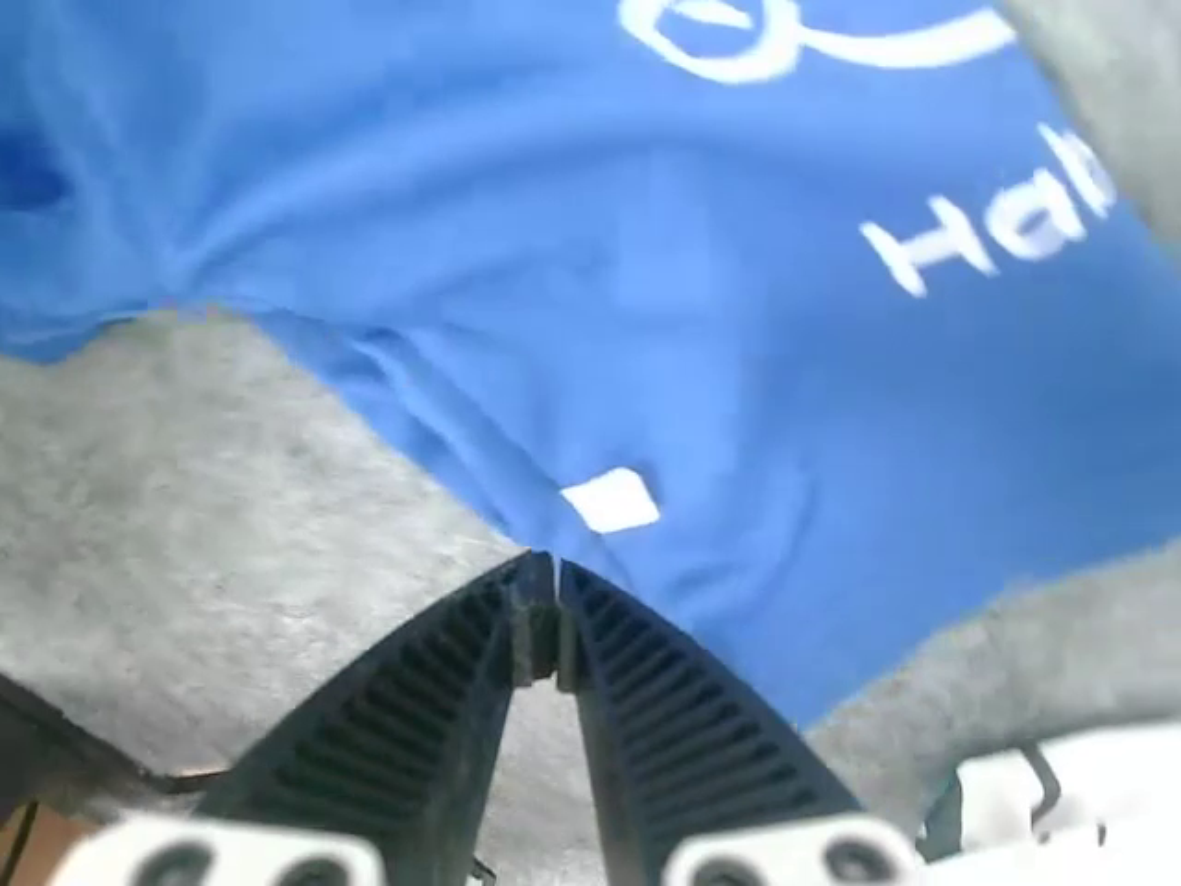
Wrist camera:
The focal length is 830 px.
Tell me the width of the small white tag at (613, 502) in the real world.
0.017 metres.
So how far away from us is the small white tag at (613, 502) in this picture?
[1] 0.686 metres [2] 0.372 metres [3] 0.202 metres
3
